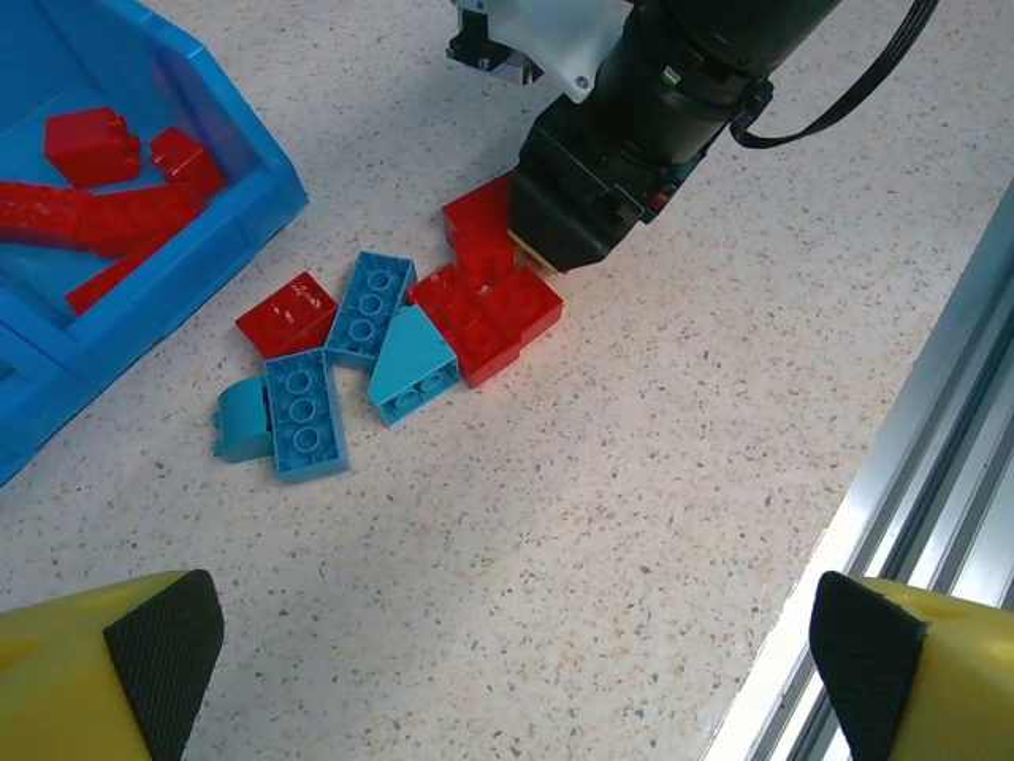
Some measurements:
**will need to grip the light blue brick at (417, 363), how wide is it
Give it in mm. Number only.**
45

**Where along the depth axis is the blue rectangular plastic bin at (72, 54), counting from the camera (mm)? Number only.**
399

